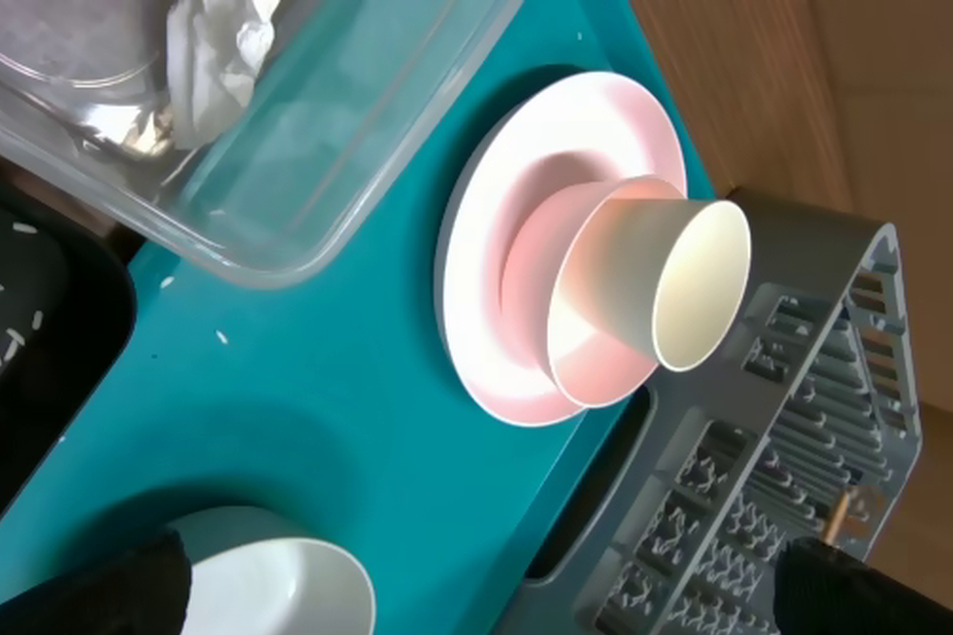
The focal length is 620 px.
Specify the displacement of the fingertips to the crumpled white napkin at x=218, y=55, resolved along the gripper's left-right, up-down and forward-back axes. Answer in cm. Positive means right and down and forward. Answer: [-7.3, -6.9, 11.7]
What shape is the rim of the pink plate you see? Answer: The rim of the pink plate is round.
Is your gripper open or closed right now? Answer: It's open.
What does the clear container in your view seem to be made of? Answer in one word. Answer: Plastic
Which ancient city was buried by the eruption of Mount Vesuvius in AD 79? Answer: The Roman city of Pompeii was buried by that eruption.
